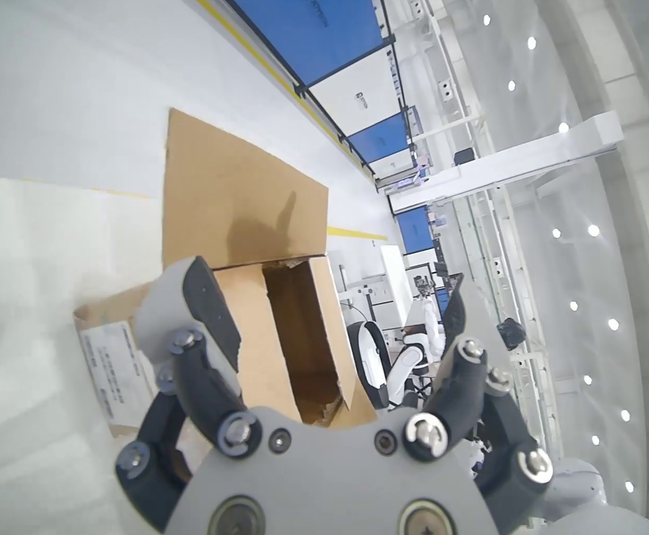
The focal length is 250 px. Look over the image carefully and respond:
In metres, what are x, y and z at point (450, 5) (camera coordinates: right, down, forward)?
(2.586, -5.435, 4.616)

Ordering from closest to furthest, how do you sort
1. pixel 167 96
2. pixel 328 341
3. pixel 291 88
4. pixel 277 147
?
pixel 328 341
pixel 167 96
pixel 277 147
pixel 291 88

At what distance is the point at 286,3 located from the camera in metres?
1.84

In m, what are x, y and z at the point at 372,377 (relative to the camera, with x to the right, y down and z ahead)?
(0.395, 0.909, 2.046)

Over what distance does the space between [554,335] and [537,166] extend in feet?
12.90

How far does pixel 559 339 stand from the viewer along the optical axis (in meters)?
5.39

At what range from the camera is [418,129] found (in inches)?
208.46

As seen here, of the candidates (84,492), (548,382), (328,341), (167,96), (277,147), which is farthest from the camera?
(548,382)

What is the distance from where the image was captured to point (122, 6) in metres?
1.05

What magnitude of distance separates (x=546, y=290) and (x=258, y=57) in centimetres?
702.7

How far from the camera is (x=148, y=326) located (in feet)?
0.26

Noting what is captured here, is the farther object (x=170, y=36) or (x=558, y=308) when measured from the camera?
(x=558, y=308)

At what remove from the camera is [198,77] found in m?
1.46

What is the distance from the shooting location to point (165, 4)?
1.31 meters

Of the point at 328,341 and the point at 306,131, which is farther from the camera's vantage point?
the point at 306,131

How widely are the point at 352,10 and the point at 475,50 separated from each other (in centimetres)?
467.3

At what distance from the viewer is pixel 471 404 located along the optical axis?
0.215 ft

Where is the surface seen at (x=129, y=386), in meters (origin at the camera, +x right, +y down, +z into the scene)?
(-0.177, 0.108, 0.224)

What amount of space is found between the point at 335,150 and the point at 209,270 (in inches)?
160.94

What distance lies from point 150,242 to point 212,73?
1823 mm

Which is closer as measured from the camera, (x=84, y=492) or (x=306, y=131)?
(x=84, y=492)

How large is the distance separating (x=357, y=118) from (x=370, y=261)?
218.6 centimetres

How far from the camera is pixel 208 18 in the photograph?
165.5cm
